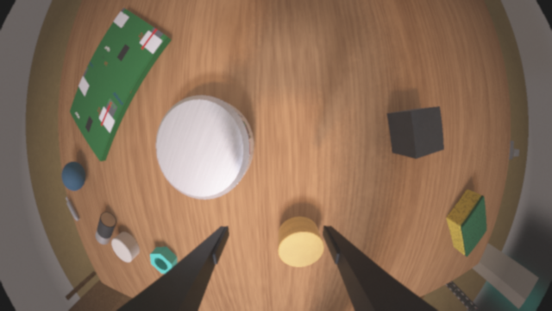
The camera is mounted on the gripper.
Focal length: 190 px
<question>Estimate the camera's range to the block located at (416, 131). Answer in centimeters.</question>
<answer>Roughly 12.7 cm from the viewpoint.</answer>
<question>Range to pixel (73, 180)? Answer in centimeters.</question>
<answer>14.7 cm or so.</answer>
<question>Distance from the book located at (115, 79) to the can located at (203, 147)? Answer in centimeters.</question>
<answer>Best guess: 15.8 cm.</answer>
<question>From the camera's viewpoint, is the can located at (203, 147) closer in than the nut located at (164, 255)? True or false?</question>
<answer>True</answer>
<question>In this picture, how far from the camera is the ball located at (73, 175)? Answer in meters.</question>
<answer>Somewhere near 0.148 m.</answer>
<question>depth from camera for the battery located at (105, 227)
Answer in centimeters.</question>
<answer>Approximately 16.4 cm.</answer>
